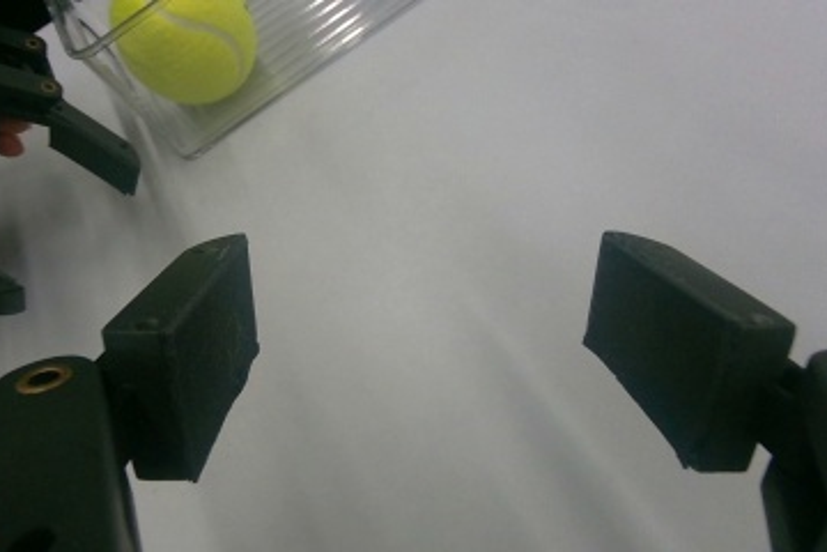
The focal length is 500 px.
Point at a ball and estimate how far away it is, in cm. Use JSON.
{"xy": [187, 42], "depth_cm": 22.2}
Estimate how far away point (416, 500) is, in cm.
16.3
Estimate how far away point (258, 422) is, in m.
0.19
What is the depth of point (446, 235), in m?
0.20
